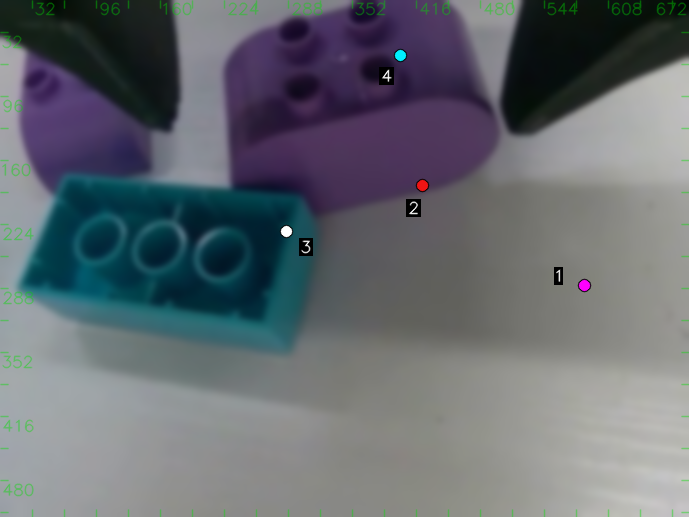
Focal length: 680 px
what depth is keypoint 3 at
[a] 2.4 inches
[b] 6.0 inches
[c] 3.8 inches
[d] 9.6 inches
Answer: b
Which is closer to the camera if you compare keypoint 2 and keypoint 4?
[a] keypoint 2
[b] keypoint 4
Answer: b
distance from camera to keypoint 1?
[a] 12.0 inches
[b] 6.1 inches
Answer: b
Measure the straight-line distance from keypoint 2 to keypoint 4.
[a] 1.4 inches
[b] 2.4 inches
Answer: a
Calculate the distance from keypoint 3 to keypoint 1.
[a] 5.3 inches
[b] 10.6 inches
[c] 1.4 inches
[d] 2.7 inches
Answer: d
